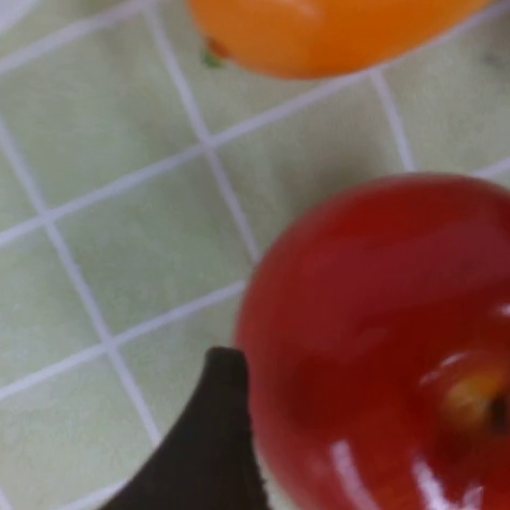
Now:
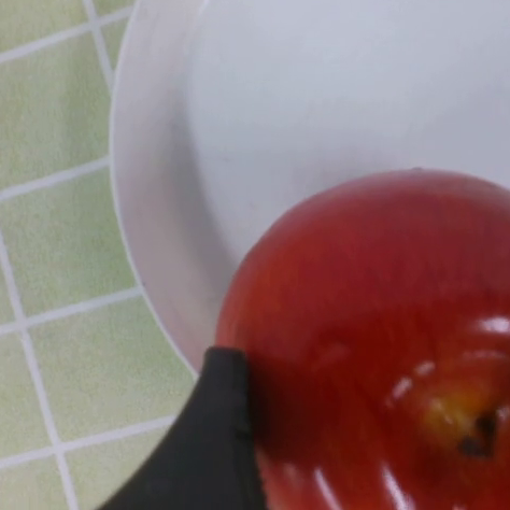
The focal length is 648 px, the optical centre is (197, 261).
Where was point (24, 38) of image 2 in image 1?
out of view
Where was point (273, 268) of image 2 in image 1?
moved
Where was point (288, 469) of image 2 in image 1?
moved
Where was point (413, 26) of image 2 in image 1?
out of view
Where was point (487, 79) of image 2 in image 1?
out of view
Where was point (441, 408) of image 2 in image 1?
moved
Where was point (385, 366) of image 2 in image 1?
moved
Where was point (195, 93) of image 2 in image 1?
out of view
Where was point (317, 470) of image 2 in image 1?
moved
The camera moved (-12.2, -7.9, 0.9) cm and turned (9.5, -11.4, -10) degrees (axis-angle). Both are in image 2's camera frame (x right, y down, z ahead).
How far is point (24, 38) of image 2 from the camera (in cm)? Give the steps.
Match in image 1: out of view, so can't triangulate
Depth ≈ 20.8 cm
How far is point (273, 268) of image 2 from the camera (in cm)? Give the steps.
Match in image 1: it moved, so can't triangulate
Depth ≈ 10.7 cm
